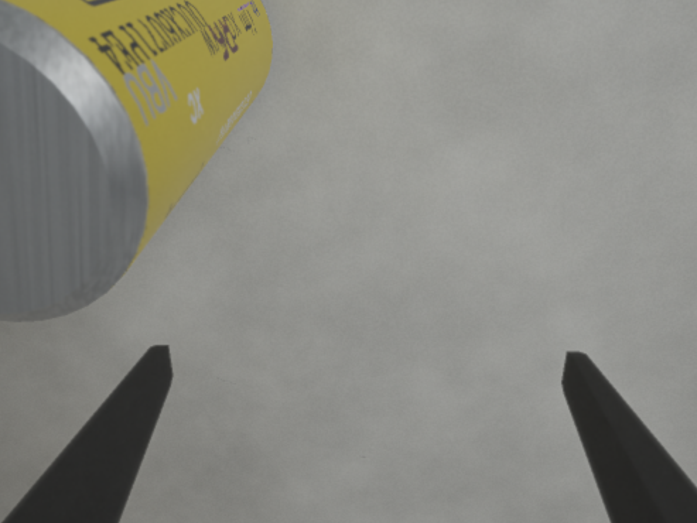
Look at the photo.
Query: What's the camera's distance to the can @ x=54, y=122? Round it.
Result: 9 centimetres or so.
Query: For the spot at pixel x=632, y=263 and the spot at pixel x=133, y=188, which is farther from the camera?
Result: The spot at pixel x=632, y=263 is farther.
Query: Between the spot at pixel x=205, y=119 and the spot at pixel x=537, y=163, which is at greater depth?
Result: My answer is the spot at pixel x=537, y=163.
